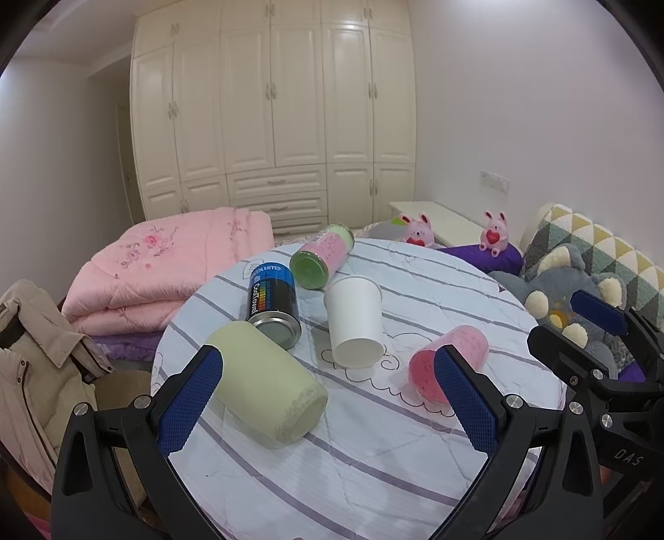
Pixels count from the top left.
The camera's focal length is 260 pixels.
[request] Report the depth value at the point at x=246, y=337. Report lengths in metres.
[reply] ~0.212 m
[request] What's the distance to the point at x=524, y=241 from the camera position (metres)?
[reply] ~0.813 m
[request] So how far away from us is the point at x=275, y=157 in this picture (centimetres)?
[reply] ~179.9 cm
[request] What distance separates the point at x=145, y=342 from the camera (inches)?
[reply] ~31.2 in
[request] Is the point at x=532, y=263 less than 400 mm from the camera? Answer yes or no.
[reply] no
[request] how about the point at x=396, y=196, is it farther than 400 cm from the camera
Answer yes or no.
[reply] no
